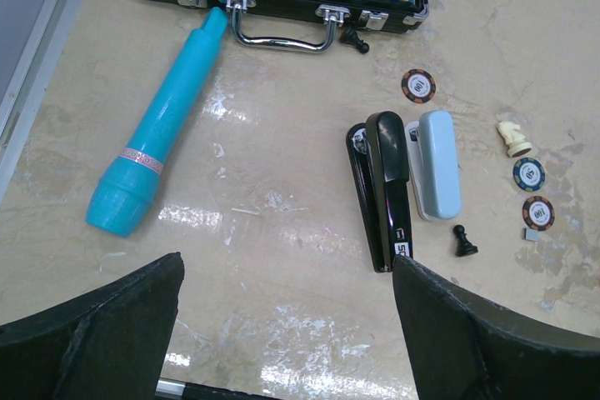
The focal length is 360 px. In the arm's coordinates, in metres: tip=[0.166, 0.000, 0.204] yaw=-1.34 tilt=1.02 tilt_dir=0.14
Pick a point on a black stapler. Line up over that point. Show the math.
Black stapler: at (387, 187)
Where the gripper would land: (263, 264)
Offset right in the picture ≈ 0.103 m
Offset up in the picture ≈ 0.067 m
Picture right, in the arm's axes = (cos(yaw), sin(yaw)) = (cos(-1.34), sin(-1.34)) = (0.229, -0.973)
Picture up, in the arm's axes = (-sin(yaw), cos(yaw)) = (0.973, 0.229)
Move = offset right × picture right + offset up × picture up = 0.103 × (0.229, -0.973) + 0.067 × (0.973, 0.229) = (0.089, -0.085) m
Target = tip + move = (0.166, 0.000) + (0.089, -0.085) = (0.255, -0.085) m
Distance to move = √(0.089² + (-0.085)²) = 0.123 m
Lined up before the move (within 0.02 m)? 0.123 ≥ 0.02, so no
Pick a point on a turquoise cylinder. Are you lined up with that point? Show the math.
Turquoise cylinder: at (161, 125)
Where the gripper would land: (263, 264)
Offset right in the picture ≈ -0.094 m
Offset up in the picture ≈ 0.118 m
Picture right, in the arm's axes = (cos(yaw), sin(yaw)) = (cos(-1.34), sin(-1.34)) = (0.229, -0.973)
Picture up, in the arm's axes = (-sin(yaw), cos(yaw)) = (0.973, 0.229)
Move = offset right × picture right + offset up × picture up = -0.094 × (0.229, -0.973) + 0.118 × (0.973, 0.229) = (0.093, 0.118) m
Target = tip + move = (0.166, 0.000) + (0.093, 0.118) = (0.259, 0.118) m
Distance to move = √(0.093² + 0.118²) = 0.150 m
Lined up (within 0.02 m)? 0.150 ≥ 0.02, so no
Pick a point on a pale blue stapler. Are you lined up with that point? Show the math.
Pale blue stapler: at (436, 162)
Where the gripper would land: (263, 264)
Offset right in the picture ≈ 0.156 m
Offset up in the picture ≈ 0.095 m
Picture right, in the arm's axes = (cos(yaw), sin(yaw)) = (cos(-1.34), sin(-1.34)) = (0.229, -0.973)
Picture up, in the arm's axes = (-sin(yaw), cos(yaw)) = (0.973, 0.229)
Move = offset right × picture right + offset up × picture up = 0.156 × (0.229, -0.973) + 0.095 × (0.973, 0.229) = (0.128, -0.130) m
Target = tip + move = (0.166, 0.000) + (0.128, -0.130) = (0.294, -0.130) m
Distance to move = √(0.128² + (-0.130)²) = 0.182 m
Lined up (within 0.02 m)? 0.182 ≥ 0.02, so no
